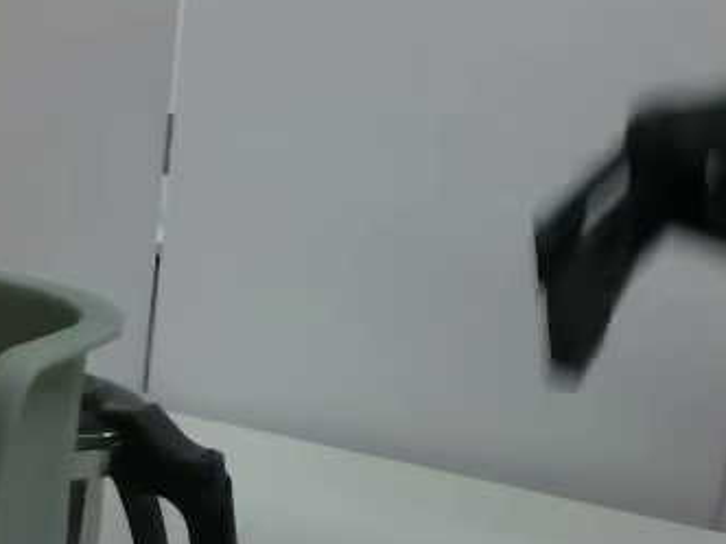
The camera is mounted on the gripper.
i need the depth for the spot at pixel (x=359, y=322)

approx. 87.9 cm

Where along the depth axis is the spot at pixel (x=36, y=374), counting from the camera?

approx. 24.5 cm

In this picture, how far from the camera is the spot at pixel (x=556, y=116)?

approx. 83.3 cm

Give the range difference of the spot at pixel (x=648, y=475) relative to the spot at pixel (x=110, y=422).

approx. 37.9 cm

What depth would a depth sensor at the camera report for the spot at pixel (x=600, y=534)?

approx. 79.3 cm

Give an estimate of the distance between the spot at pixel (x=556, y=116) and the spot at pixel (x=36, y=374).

approx. 62.5 cm

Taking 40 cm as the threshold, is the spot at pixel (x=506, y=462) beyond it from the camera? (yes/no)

yes

